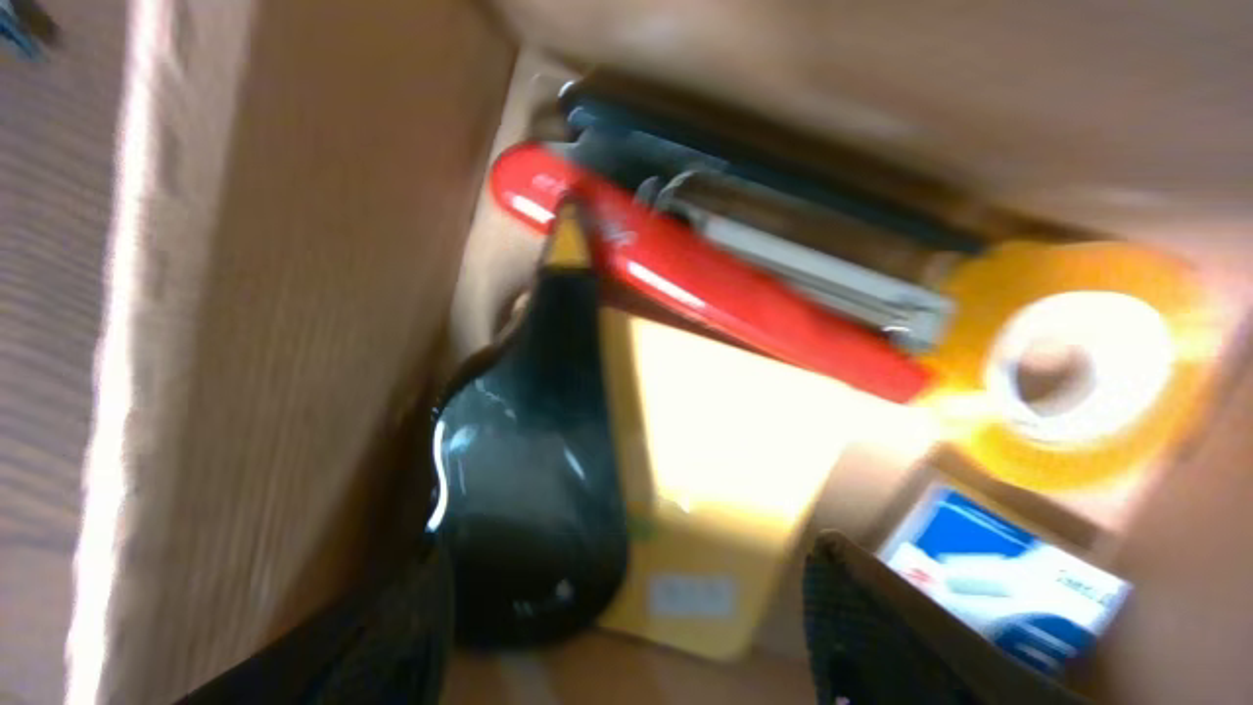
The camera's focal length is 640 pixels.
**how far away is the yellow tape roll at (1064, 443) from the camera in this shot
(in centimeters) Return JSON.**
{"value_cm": 14.3}

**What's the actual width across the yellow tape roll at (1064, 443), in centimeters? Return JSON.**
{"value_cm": 5.9}

